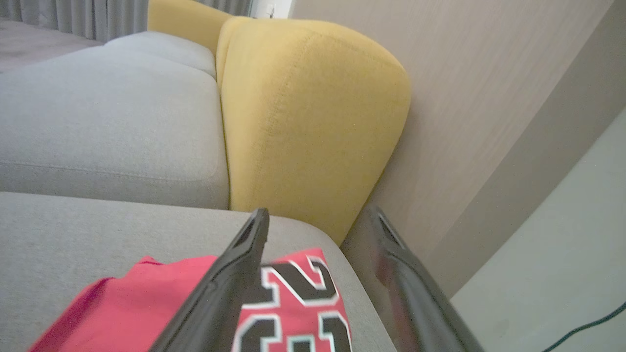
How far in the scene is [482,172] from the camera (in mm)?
376

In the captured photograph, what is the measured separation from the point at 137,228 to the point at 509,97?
53.4 centimetres

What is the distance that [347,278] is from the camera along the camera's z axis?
368mm

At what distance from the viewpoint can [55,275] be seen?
0.209 m

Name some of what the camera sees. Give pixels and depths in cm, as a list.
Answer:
- yellow backrest (313, 122): 41.2 cm

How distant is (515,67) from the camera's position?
328 millimetres

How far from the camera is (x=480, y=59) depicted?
37.1cm

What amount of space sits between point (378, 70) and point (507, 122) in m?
0.209

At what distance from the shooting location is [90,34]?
97.67 inches

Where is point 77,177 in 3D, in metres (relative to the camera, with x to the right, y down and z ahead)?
(-0.391, -0.029, 0.385)

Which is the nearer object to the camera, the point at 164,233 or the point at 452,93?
the point at 164,233

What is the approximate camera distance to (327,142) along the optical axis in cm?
43.8

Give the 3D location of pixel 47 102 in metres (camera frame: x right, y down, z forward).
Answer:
(-0.571, -0.198, 0.485)

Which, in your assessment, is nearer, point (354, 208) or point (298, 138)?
point (298, 138)

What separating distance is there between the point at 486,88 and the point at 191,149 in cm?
58.0

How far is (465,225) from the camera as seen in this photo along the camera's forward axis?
41.2cm

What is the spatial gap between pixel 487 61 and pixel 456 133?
0.114 metres
